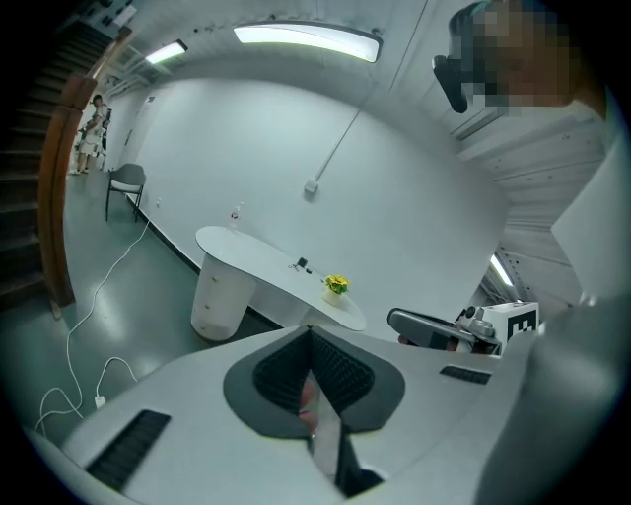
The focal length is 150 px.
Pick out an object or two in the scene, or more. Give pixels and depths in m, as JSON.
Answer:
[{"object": "table", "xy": [258, 269], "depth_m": 0.778}]

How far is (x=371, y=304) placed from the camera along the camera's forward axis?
125.5 cm

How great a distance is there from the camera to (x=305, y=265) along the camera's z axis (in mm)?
1175

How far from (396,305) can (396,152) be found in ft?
4.445

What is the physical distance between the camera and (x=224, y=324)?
0.895 metres

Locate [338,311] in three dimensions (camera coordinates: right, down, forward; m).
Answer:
(0.142, 0.343, 0.833)

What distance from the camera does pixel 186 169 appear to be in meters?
1.233

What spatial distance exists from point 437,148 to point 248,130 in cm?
176.4

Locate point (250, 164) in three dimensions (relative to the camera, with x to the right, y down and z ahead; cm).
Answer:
(-57.2, -80.1, 116.3)

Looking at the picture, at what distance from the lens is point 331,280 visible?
0.863 metres

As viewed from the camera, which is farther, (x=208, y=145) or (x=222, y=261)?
(x=208, y=145)

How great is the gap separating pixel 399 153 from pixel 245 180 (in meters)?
1.362

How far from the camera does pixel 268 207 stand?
47.74 inches

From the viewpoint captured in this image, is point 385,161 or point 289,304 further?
point 289,304

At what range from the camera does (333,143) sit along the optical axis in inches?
41.94

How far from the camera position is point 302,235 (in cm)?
122.1

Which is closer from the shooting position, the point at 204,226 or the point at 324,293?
the point at 324,293

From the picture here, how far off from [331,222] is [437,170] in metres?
1.088
